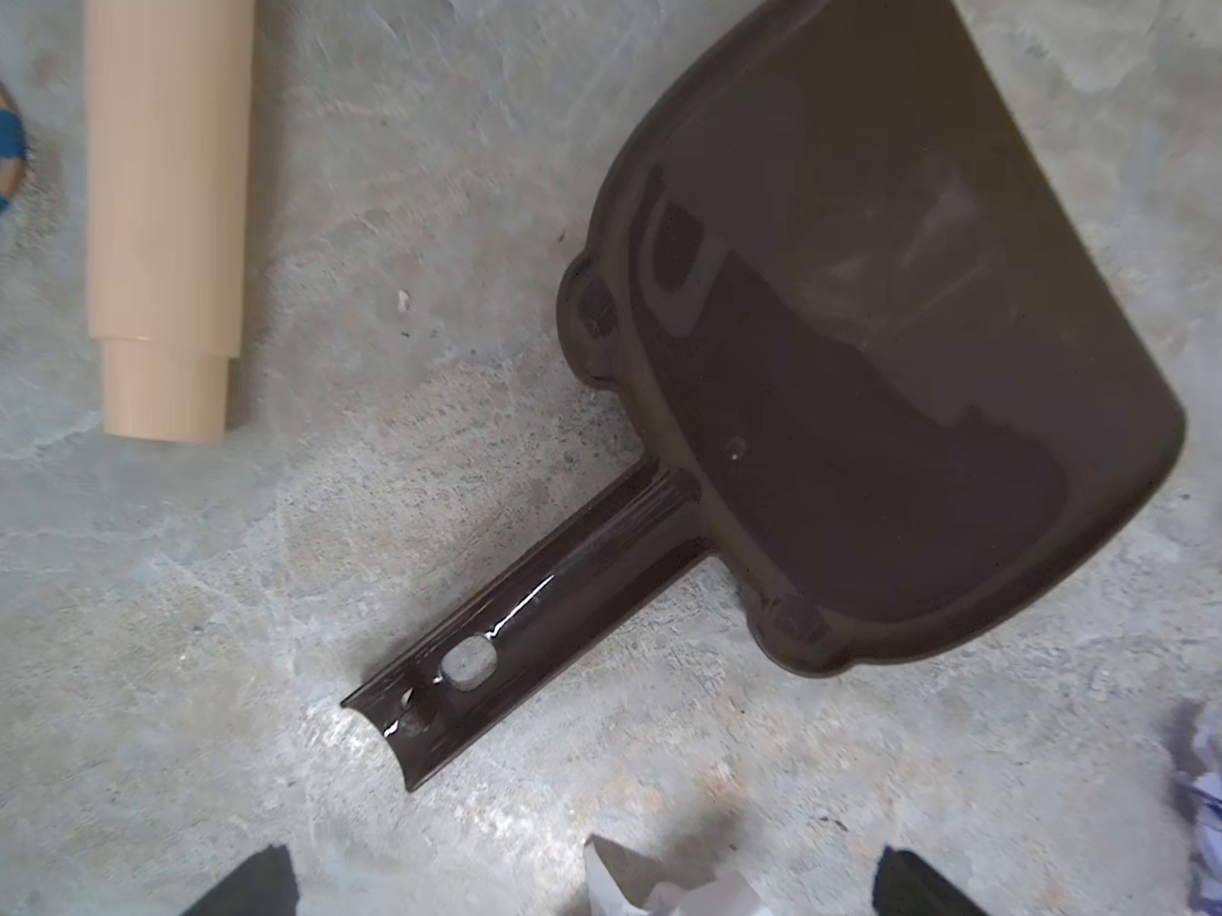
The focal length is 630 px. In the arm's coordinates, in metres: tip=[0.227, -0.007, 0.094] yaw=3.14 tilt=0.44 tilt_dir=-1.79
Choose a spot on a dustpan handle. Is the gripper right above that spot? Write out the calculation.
Dustpan handle: pixel (536, 611)
Spot straight below the gripper: (545, 696)
Gap right in the image ≈ -0.003 m
Gap up in the image ≈ 0.025 m
Image right, in the arm's axes = (cos(yaw), sin(yaw)) = (cos(3.14), sin(3.14)) = (-1.000, 0.002)
Image up, in the arm's axes = (-sin(yaw), cos(yaw)) = (-0.002, -1.000)
Move = gap right × image right + gap up × image up = -0.003 × (-1.000, 0.002) + 0.025 × (-0.002, -1.000) = (0.003, -0.025) m
New position = tip + move = (0.227, -0.007) + (0.003, -0.025) = (0.230, -0.032) m
Distance to move = √(0.003² + (-0.025)²) = 0.025 m
Lined up (within 0.02 m)? 0.025 ≥ 0.02, so no
